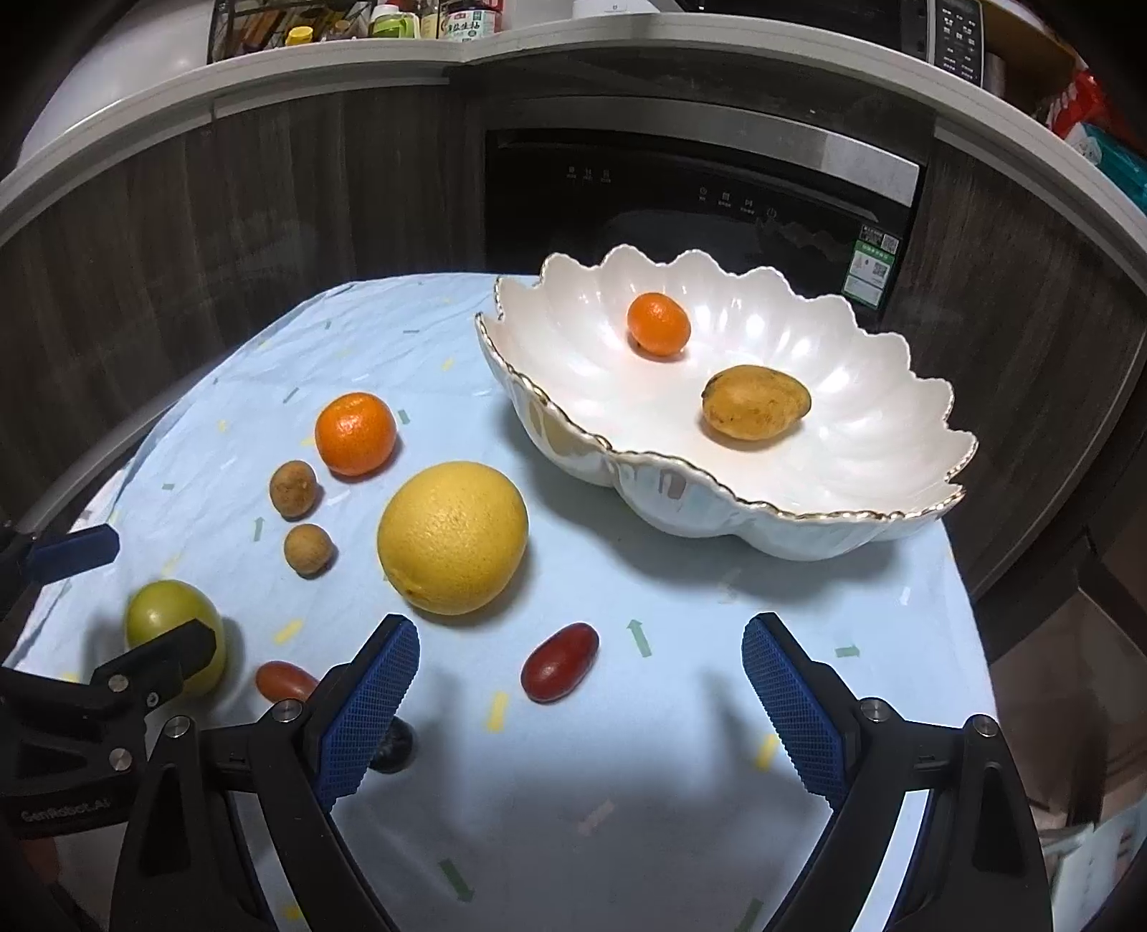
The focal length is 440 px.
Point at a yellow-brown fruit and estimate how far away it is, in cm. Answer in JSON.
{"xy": [754, 411], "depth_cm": 21.3}
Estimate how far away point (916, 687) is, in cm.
13.6
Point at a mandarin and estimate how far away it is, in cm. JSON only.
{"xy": [355, 434], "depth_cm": 19.6}
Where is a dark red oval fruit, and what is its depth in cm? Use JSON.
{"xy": [559, 671], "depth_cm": 13.9}
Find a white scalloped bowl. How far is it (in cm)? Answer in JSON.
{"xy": [717, 495], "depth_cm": 12.6}
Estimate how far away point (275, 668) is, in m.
0.12
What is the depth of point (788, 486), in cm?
21.6
